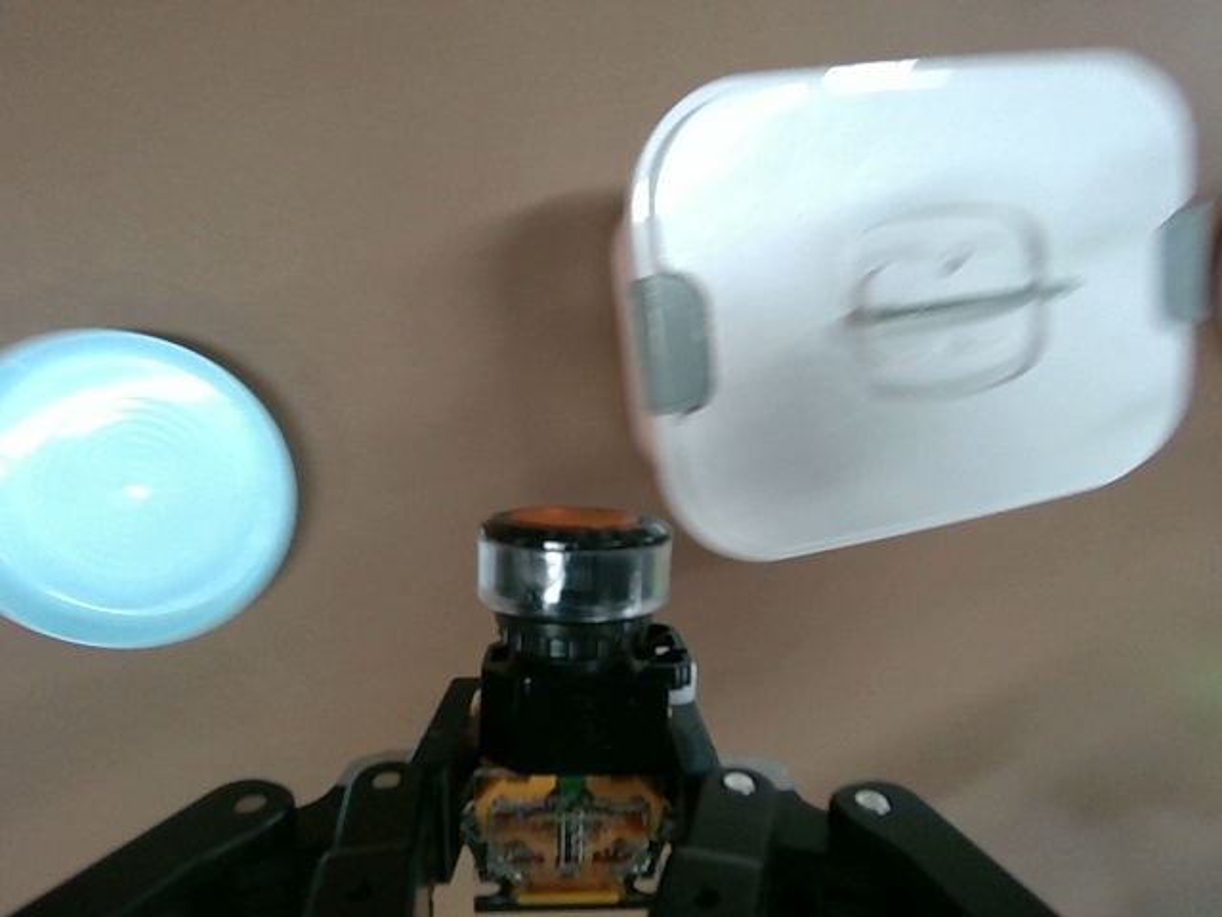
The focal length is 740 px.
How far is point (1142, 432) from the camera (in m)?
0.435
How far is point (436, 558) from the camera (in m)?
0.493
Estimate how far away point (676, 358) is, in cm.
34.9
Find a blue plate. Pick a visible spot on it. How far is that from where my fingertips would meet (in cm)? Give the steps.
Where the fingertips would meet: at (570, 746), depth ≈ 16.4 cm
Blue plate: at (149, 488), depth ≈ 43.7 cm
Ahead = object depth - fingertip depth = 43.7 - 16.4 = 27.3 cm
Right of the fingertips ≈ -26.8 cm
Down from the fingertips ≈ -5.0 cm
Straight-line distance = √(ahead² + right² + down²) = √(27.3² + (-26.8)² + (-5.0)²) = 38.6 cm
